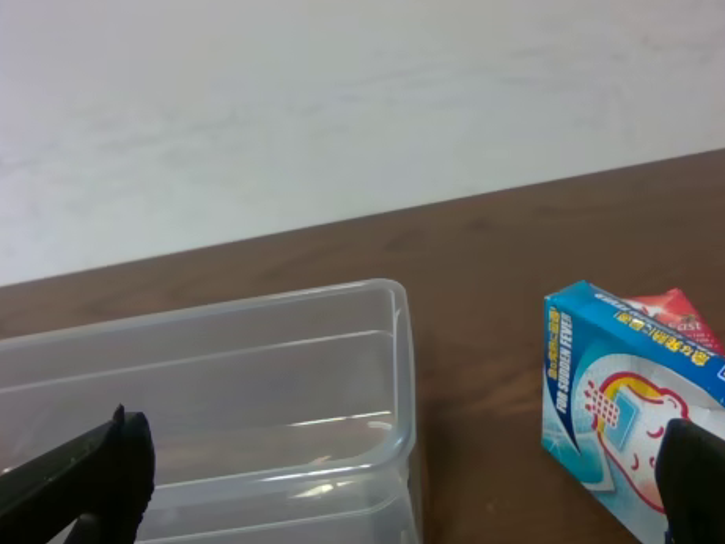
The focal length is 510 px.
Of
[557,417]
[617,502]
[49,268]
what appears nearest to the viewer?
[617,502]

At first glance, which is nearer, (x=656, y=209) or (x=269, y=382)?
(x=269, y=382)

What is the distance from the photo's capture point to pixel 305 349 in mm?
312

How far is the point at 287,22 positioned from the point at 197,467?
418 mm

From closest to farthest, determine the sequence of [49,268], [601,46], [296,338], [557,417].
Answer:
[557,417] < [296,338] < [601,46] < [49,268]

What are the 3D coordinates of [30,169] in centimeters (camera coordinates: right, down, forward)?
(-36.6, -11.4, 59.4)

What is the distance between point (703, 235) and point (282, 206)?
43.8 centimetres

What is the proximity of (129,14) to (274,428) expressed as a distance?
1.413ft

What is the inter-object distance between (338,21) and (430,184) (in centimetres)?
19.9

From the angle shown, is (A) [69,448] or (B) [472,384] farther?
(B) [472,384]

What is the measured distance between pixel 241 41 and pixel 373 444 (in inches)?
16.51

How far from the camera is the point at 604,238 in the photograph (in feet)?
1.516

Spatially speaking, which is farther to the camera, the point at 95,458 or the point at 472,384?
the point at 472,384

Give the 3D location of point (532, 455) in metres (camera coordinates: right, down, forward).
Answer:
(0.097, 0.104, 0.282)

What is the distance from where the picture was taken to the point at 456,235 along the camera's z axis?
20.76 inches

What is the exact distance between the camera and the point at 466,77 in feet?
1.759

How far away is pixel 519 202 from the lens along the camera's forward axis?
22.11 inches

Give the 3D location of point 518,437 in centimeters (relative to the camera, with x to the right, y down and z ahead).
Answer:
(9.2, 9.8, 29.5)

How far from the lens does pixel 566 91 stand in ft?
1.773

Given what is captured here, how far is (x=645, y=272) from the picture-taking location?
40.3 centimetres

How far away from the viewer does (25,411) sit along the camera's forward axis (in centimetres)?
33.8

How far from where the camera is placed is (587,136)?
56.3cm

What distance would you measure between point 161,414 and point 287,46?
14.83 inches
